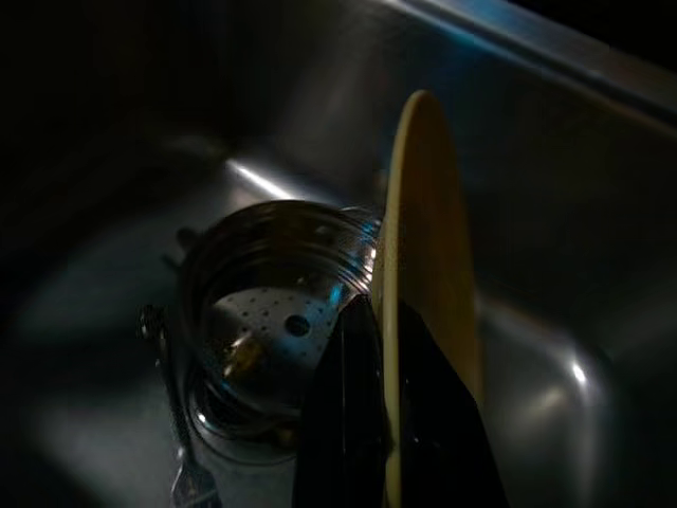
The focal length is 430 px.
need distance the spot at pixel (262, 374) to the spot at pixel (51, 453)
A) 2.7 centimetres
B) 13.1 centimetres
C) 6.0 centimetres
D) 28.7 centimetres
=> B)
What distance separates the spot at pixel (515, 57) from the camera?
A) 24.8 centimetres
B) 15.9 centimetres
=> A)
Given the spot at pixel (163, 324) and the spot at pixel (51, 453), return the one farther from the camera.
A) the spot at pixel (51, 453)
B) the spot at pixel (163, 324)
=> B)
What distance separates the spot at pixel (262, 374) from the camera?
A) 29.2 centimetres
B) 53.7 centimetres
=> A)
